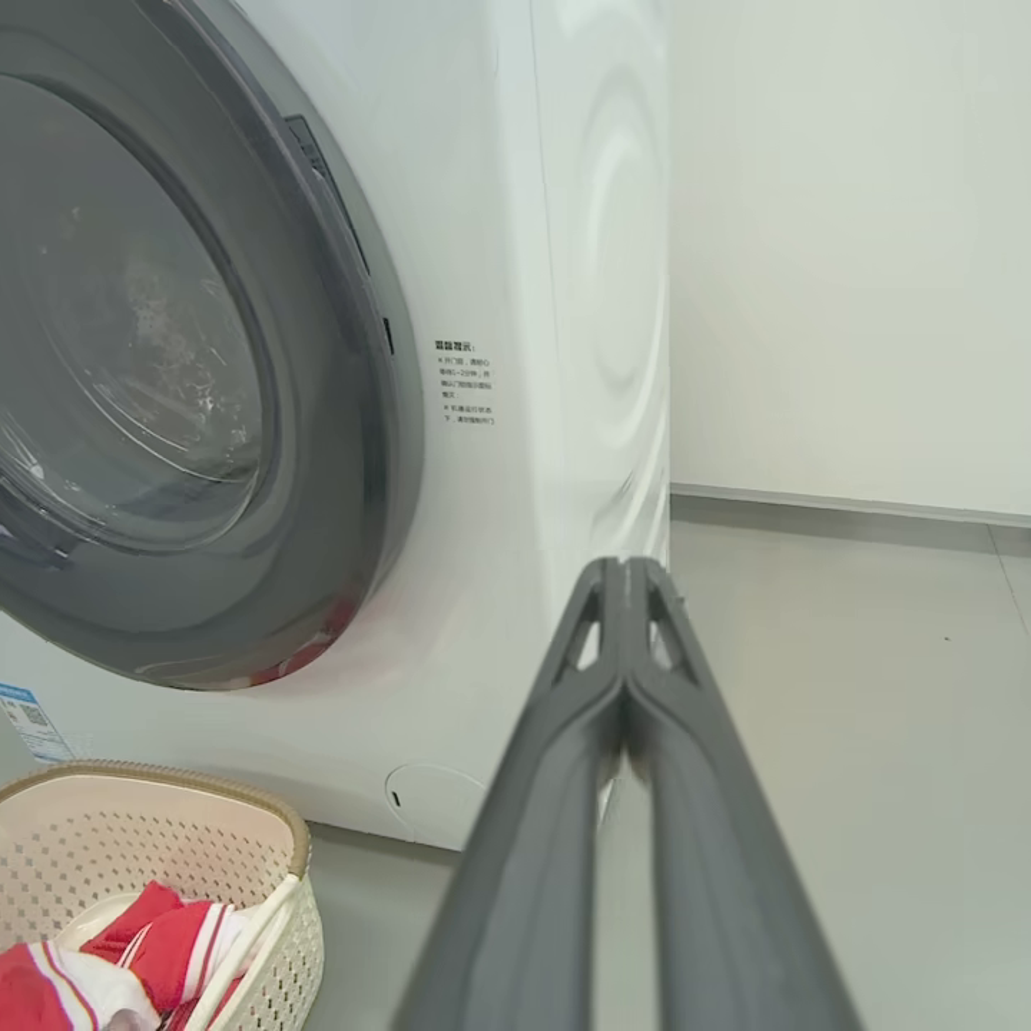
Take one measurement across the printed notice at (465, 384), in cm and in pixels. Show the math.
Actual span ≈ 4.2 cm
Opposite edges: (460, 341), (471, 424)
Apparent span = sqrt((471 - 460)^2 + (424 - 341)^2) = 84 px
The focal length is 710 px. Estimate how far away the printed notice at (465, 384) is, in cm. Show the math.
Depth = focal length * actual span / apparent span = 710 * 4.2 / 84 = 35.5 cm
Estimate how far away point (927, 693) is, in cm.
76.9
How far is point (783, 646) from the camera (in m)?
0.854
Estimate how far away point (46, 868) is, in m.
0.542
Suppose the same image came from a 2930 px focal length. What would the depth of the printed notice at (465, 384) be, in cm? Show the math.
Depth = focal length * actual span / apparent span = 2930 * 4.2 / 84 = 146.5 cm
